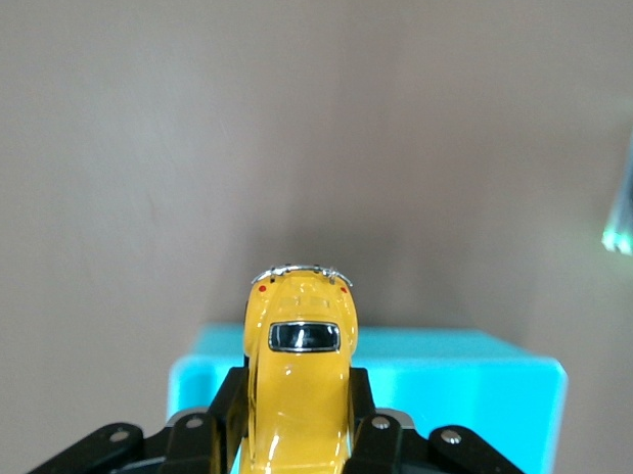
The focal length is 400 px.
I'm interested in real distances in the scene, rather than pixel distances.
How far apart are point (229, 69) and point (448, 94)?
0.693 feet

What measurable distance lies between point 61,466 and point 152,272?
0.884 ft

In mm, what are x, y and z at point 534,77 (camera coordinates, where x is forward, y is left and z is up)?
(408, -227, 167)

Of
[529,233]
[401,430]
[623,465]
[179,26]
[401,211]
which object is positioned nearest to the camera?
[401,430]

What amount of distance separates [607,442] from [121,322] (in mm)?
582

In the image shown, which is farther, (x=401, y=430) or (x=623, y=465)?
(x=623, y=465)

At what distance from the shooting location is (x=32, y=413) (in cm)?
34.3

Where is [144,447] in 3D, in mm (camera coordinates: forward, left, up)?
(111, 48, -59)

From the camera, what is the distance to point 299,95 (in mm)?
361

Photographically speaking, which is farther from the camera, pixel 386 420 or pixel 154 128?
pixel 154 128

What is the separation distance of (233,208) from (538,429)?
34.8 cm

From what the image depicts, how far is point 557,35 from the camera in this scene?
40.9cm

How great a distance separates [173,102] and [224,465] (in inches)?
11.85

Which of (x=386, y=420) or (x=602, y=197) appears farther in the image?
(x=602, y=197)

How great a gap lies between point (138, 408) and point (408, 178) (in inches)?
13.16

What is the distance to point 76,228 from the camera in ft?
1.099

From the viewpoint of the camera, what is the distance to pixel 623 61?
0.429 m

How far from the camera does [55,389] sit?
0.345 metres

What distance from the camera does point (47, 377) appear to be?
1.125ft

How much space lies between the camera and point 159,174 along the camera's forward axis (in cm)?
34.4

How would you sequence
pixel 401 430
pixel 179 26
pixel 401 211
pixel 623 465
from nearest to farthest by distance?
pixel 401 430
pixel 179 26
pixel 401 211
pixel 623 465

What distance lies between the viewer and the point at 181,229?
352 millimetres

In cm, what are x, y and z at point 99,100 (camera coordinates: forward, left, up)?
(32.9, 17.9, 11.3)
